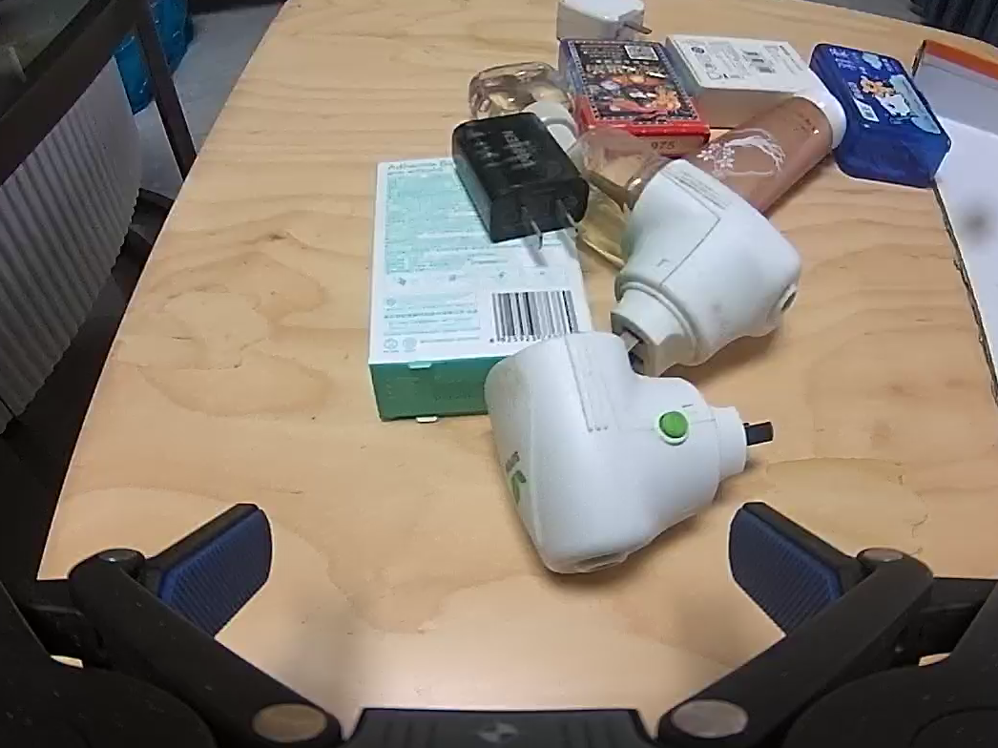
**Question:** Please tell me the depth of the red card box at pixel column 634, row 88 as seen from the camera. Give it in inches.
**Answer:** I'd say 13.0 inches.

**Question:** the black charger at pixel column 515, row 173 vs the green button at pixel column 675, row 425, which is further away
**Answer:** The black charger.

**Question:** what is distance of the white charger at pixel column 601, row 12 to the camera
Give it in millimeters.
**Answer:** Close to 368 millimeters.

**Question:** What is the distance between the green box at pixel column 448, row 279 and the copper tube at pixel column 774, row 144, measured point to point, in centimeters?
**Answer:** I'd say 16.8 centimeters.

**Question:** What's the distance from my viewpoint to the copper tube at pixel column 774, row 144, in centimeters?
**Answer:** I'd estimate 29.5 centimeters.

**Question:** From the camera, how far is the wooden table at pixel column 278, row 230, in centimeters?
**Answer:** Around 29.0 centimeters.

